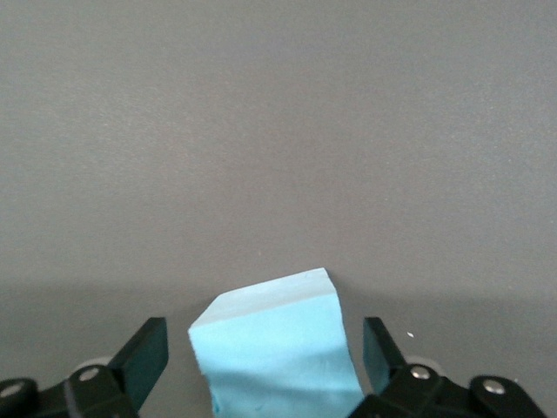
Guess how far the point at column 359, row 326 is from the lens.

0.194 meters

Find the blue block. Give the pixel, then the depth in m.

column 278, row 349, 0.144 meters

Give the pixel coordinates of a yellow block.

No yellow block in this image

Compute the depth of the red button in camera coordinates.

Not in view

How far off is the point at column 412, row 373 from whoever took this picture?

0.104 meters

